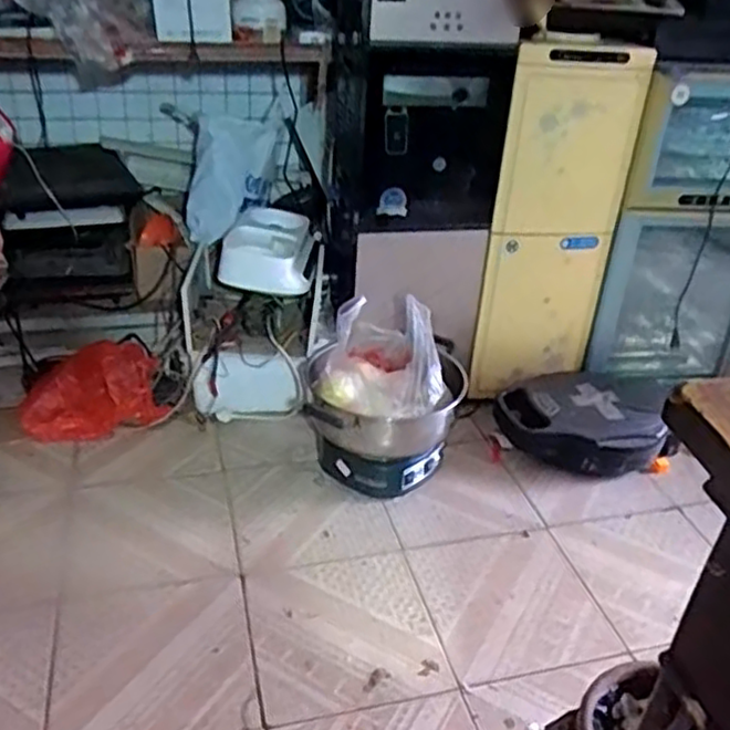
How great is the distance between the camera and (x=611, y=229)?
1.685 meters

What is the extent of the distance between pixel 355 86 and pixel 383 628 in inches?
42.67

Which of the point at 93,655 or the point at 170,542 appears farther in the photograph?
the point at 170,542

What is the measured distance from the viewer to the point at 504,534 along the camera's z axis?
4.832 feet

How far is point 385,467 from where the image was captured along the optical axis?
1.490 meters

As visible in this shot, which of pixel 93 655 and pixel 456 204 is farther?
pixel 456 204

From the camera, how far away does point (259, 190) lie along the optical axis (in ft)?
6.006

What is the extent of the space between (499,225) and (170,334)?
2.729 feet

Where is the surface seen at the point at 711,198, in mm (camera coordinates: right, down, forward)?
(785, -377, 1679)

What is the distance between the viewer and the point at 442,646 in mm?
1219

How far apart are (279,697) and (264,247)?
0.927m

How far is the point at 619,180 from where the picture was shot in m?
1.625

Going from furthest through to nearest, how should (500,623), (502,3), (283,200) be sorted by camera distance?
(283,200)
(502,3)
(500,623)

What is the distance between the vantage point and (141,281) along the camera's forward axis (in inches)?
72.13

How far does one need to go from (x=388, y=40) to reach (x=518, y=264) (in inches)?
22.47

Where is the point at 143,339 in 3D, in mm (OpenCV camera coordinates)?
(-553, -65, 1849)

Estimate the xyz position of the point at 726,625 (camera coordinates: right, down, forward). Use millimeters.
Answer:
(218, 157, 447)

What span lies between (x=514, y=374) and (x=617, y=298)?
312mm

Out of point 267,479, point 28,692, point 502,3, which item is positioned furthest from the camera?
point 267,479

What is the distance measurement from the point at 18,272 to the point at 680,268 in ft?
5.332

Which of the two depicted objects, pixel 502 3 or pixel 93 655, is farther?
pixel 502 3

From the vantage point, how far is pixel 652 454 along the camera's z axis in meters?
1.623

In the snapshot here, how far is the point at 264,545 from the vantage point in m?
1.411
